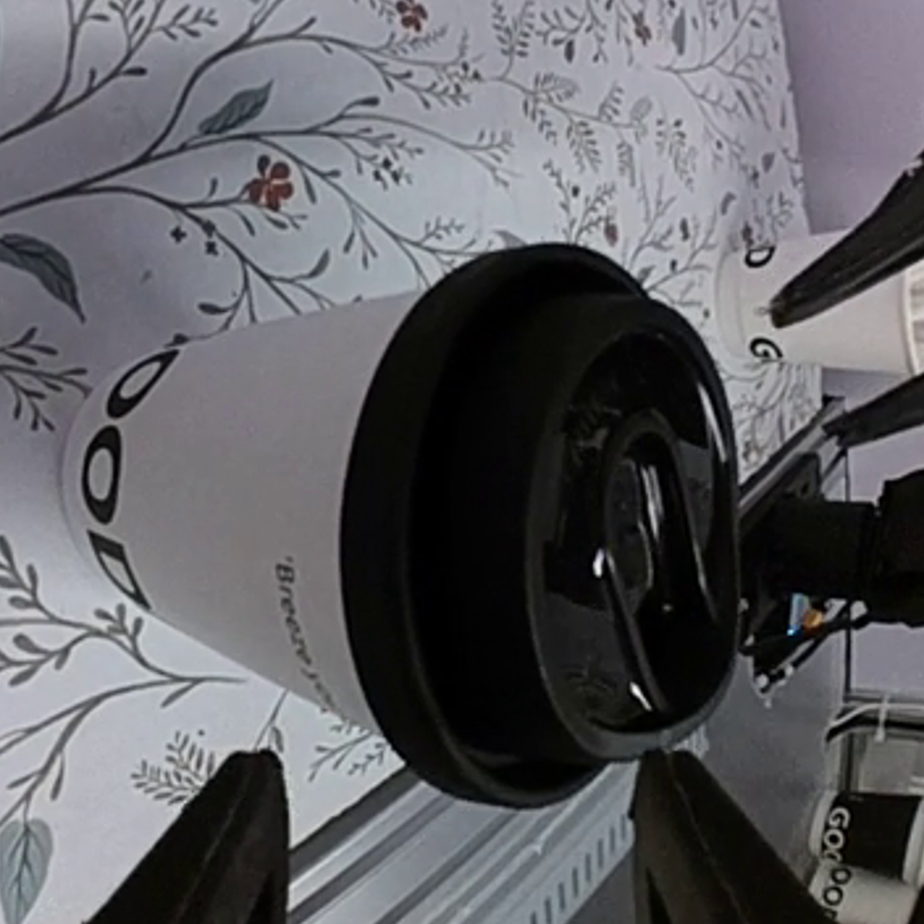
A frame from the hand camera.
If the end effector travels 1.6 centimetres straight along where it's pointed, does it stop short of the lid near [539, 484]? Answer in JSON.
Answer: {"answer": true}
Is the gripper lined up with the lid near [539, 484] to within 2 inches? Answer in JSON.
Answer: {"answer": true}
